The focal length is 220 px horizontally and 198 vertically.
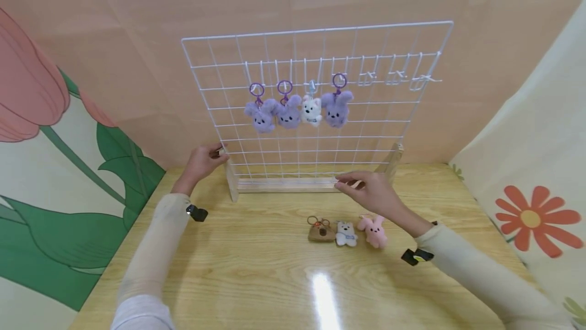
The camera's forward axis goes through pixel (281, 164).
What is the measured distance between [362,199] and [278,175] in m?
0.327

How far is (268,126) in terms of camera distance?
1.538 feet

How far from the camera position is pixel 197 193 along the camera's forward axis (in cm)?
72.3

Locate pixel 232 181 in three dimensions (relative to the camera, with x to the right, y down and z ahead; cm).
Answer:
(-14.6, 5.6, 65.1)

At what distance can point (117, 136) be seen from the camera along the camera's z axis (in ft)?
1.983

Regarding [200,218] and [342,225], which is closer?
[200,218]

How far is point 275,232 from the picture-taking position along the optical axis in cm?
59.5

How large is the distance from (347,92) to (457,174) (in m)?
0.578

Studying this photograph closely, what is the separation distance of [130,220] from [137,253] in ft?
1.026

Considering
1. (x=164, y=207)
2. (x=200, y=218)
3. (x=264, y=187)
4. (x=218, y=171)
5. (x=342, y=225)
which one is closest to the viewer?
(x=164, y=207)

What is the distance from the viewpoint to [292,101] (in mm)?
434

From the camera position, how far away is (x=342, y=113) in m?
0.431

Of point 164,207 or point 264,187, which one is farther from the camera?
point 264,187

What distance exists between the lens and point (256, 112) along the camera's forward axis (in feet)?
1.502

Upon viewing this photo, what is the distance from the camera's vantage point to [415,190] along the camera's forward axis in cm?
67.9

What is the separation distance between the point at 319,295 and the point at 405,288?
18.5cm

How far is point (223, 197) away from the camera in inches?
27.49

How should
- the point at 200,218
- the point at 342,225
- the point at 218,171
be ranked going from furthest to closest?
1. the point at 218,171
2. the point at 342,225
3. the point at 200,218

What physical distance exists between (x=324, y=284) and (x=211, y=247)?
0.299 m

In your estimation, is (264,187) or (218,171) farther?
(218,171)

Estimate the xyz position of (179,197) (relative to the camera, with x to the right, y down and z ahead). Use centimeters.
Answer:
(-20.8, 7.6, 44.4)

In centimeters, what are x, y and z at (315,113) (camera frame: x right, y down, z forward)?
(7.0, -11.7, 44.7)

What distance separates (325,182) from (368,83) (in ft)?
1.145
